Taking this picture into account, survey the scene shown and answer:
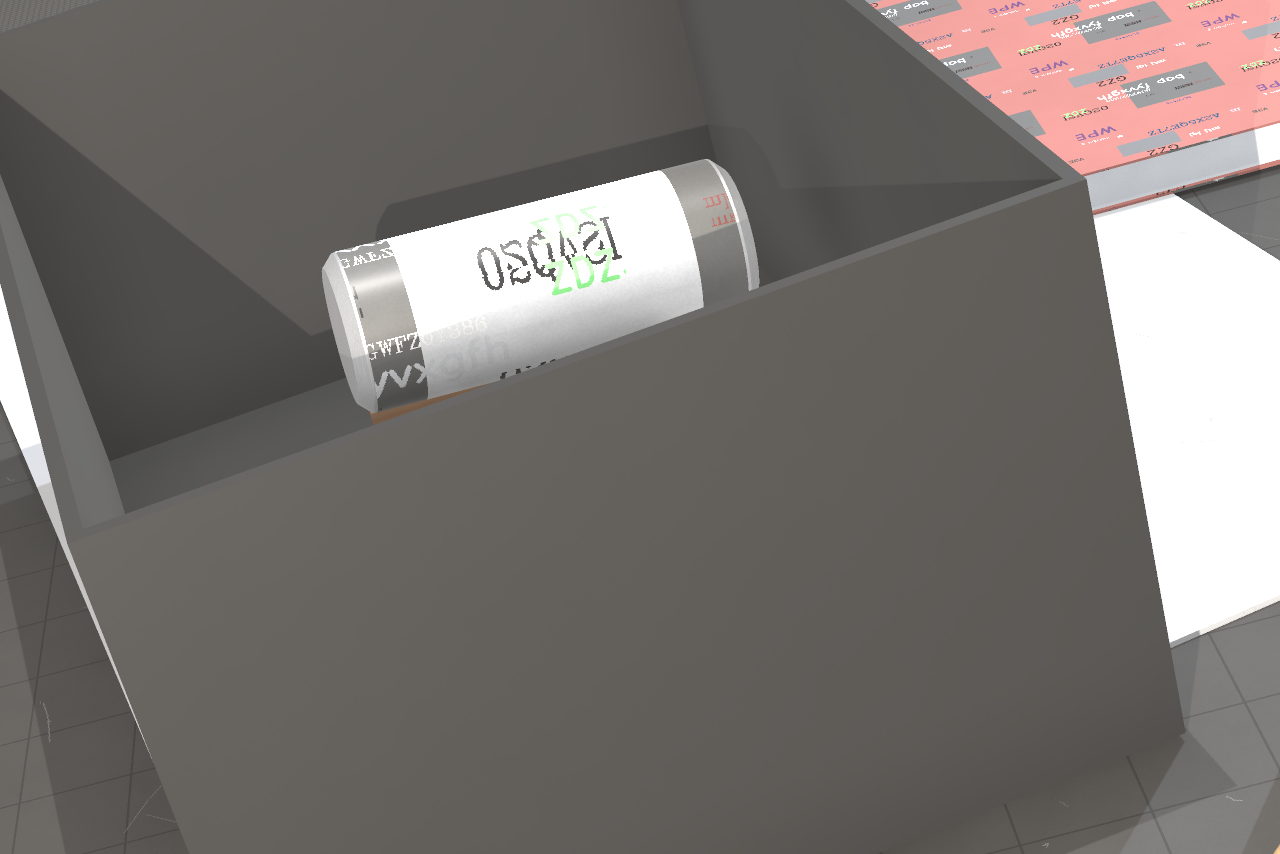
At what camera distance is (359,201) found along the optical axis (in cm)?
106.5

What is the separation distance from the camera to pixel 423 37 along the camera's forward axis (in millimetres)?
1046

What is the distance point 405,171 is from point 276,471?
1.306 feet

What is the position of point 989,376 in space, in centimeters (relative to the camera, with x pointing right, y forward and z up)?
(8.7, 72.7, 1.3)

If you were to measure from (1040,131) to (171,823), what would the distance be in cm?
43.6

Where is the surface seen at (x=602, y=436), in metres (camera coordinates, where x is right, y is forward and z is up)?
(-0.009, 0.703, -0.002)

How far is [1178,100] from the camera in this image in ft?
3.596

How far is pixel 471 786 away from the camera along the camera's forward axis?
2.407ft

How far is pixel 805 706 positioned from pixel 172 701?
0.164 meters

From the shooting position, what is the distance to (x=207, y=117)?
3.397ft

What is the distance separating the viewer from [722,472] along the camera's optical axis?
2.351 ft

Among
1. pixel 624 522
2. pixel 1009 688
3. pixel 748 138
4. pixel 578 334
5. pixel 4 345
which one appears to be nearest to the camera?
pixel 624 522

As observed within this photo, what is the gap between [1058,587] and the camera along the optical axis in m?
0.760

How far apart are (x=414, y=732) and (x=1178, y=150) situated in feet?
1.505

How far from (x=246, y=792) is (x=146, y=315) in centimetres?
37.8

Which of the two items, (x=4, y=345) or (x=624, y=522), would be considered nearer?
(x=624, y=522)

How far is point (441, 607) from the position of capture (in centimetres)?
71.0

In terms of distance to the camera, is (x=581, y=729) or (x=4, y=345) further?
(x=4, y=345)

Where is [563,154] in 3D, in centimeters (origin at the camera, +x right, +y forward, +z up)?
(-2.8, 108.1, 10.1)

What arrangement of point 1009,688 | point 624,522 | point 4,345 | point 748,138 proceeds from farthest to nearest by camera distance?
point 4,345 → point 748,138 → point 1009,688 → point 624,522

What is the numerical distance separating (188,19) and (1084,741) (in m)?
0.429

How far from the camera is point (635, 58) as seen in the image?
107.3 cm

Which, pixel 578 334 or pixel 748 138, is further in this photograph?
pixel 748 138
